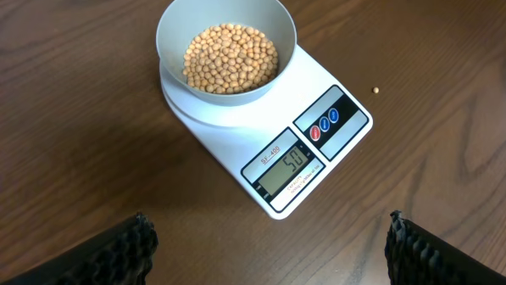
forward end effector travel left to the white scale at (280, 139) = 17.6 centimeters
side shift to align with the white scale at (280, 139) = Right 0.7 centimeters
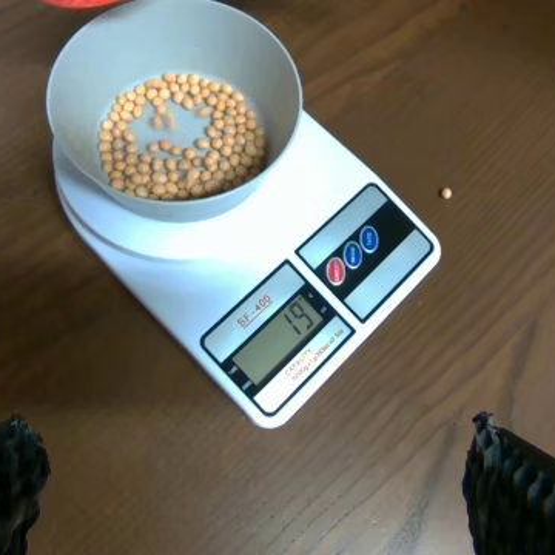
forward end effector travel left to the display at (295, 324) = 16.2 centimeters
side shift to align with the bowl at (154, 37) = Left 5.6 centimeters
